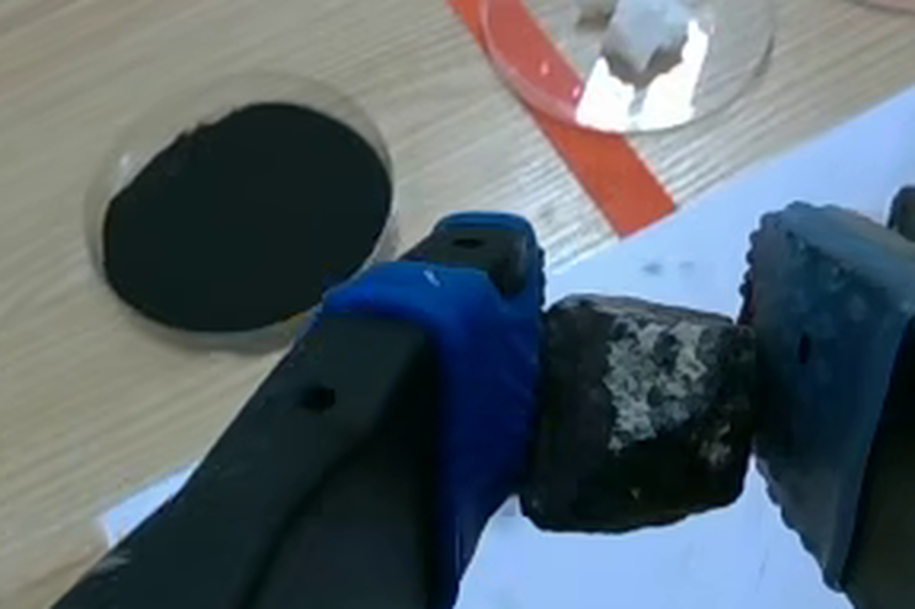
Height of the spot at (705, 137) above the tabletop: 0 millimetres
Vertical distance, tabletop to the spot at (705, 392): 184 millimetres
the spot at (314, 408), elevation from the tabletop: 213 millimetres
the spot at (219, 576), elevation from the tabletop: 228 millimetres
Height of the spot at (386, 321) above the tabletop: 207 millimetres
